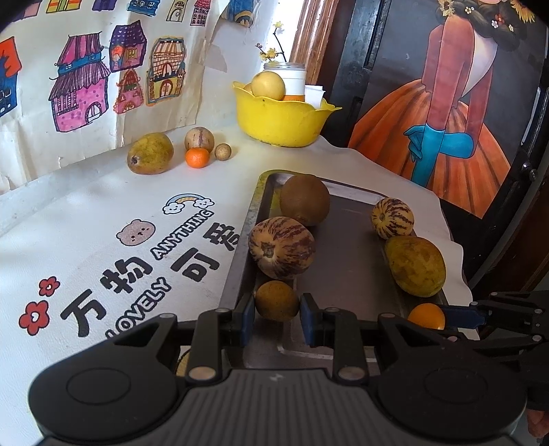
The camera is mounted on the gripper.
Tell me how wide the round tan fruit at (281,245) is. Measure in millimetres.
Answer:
48 millimetres
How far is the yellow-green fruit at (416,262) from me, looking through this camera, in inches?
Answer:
7.9 inches
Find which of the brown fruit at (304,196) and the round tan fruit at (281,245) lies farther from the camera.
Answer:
the brown fruit
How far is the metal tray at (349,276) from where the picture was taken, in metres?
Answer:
0.233 metres
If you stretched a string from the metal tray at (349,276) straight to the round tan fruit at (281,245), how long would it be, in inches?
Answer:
3.4 inches
